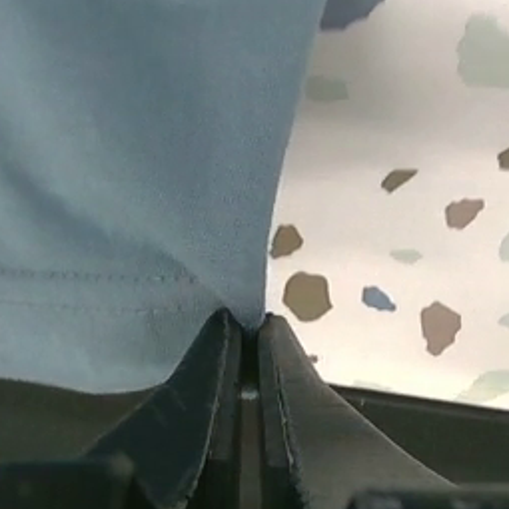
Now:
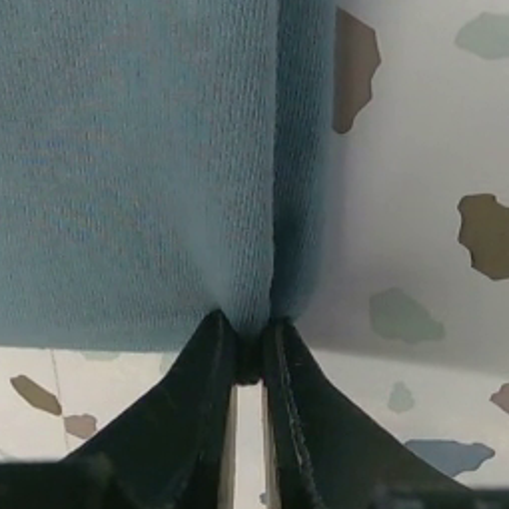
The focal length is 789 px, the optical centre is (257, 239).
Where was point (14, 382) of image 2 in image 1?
out of view
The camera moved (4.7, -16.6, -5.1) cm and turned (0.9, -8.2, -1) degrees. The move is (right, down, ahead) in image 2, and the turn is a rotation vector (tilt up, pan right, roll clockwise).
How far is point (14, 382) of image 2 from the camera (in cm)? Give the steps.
In image 1: out of view, so can't triangulate
Depth ≈ 18.1 cm
